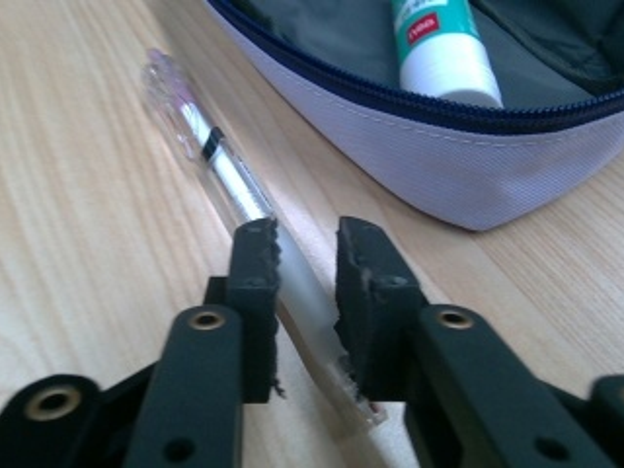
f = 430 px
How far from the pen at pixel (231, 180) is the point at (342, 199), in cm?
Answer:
3.5cm.
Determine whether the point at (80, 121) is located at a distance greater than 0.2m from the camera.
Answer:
No.
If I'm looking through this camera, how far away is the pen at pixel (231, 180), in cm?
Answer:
12.9cm.
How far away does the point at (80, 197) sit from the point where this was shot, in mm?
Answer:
129mm.
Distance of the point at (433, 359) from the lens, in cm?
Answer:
6.4cm.
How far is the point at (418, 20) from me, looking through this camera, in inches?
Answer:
5.4in.
